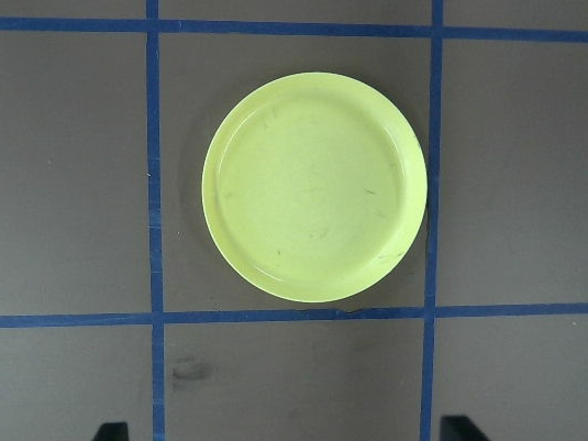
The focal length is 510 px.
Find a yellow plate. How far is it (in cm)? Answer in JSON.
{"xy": [315, 186], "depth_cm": 43.0}
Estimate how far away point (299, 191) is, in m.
0.43
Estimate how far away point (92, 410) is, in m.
0.44
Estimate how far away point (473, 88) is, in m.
0.44
